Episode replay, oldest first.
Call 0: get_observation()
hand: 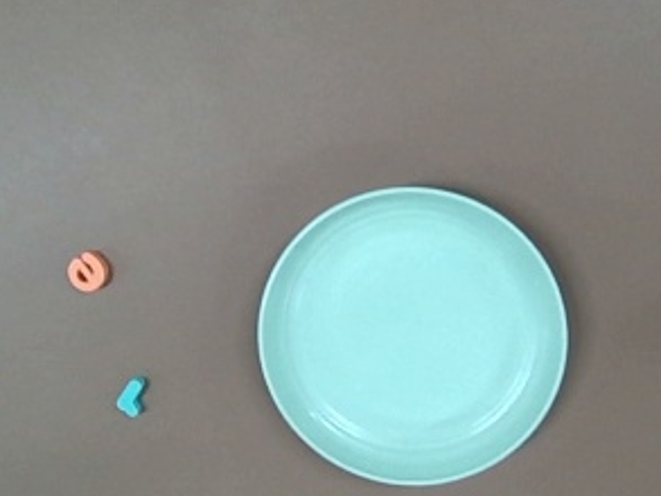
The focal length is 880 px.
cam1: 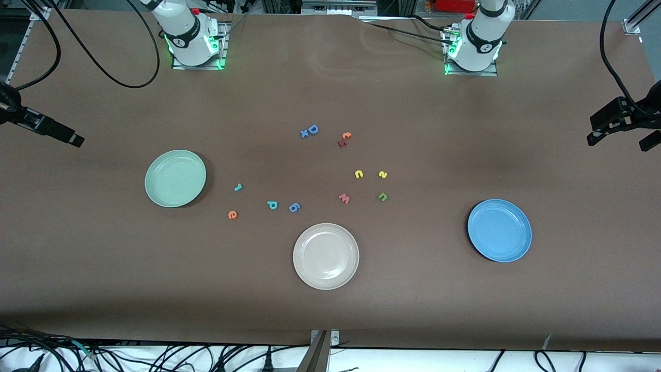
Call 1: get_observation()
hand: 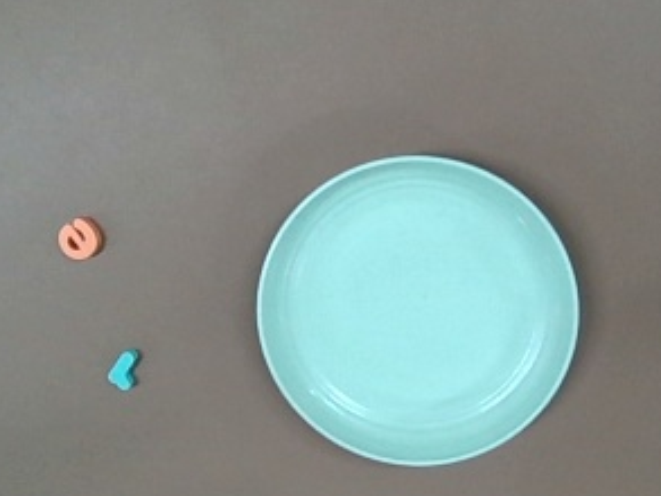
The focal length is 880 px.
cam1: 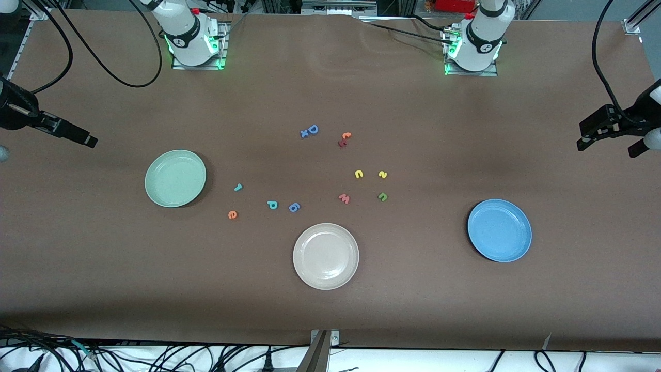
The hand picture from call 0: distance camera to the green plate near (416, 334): 58 cm
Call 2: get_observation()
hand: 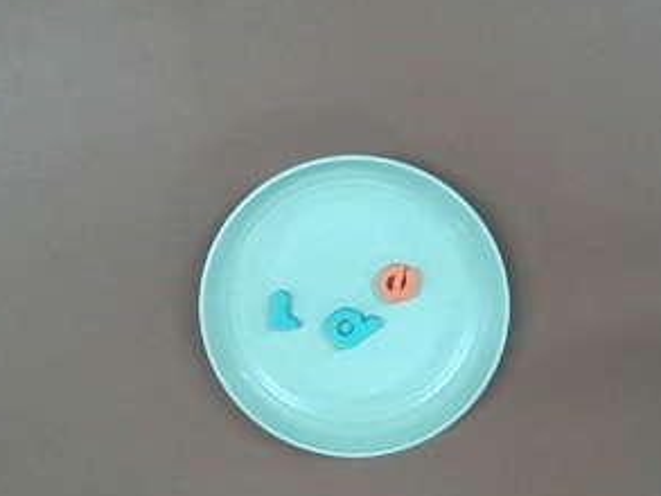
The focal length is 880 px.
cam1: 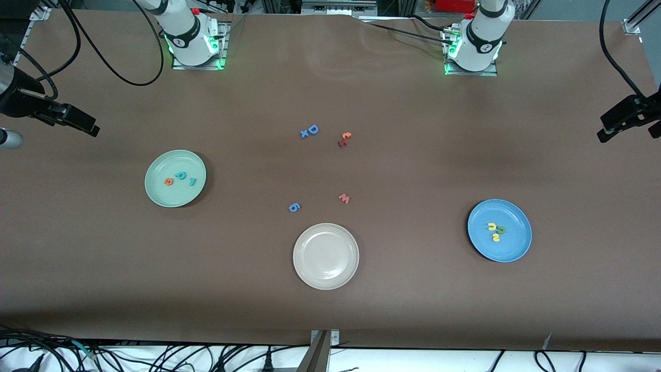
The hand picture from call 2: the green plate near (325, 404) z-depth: 59 cm
